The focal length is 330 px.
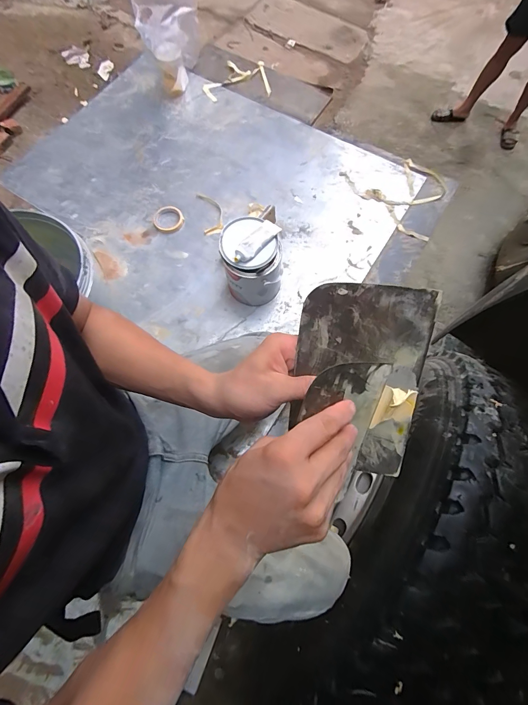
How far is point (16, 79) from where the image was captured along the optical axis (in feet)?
6.523

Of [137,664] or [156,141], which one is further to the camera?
[156,141]

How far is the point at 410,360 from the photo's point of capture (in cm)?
30.3

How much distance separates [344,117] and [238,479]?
2638 millimetres

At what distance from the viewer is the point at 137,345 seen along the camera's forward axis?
0.377 metres

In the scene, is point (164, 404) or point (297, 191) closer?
point (164, 404)

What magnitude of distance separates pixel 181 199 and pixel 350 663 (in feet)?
3.968

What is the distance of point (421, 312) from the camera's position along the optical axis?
0.940 ft

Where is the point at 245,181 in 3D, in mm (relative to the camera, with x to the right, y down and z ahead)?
(-62, -565, 1093)

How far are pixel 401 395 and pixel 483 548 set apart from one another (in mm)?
415

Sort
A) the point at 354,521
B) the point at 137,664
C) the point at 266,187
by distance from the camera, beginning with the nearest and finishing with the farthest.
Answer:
the point at 137,664 → the point at 354,521 → the point at 266,187

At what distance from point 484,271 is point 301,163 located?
1.366 metres

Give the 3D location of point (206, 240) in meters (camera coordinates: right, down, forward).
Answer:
(-0.179, -0.348, 1.024)

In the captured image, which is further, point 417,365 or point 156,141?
point 156,141

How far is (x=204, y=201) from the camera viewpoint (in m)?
1.073

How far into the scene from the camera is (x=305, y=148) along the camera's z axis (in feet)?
3.654

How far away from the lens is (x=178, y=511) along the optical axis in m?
0.509

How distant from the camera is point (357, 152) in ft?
3.688

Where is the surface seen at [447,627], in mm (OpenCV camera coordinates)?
(275, 411, 494)

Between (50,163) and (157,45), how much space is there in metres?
0.514

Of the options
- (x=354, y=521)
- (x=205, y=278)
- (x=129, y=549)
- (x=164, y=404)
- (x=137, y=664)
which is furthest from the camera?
(x=205, y=278)

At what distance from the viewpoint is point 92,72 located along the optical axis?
2.108 m

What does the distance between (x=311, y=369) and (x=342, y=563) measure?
15.78 inches
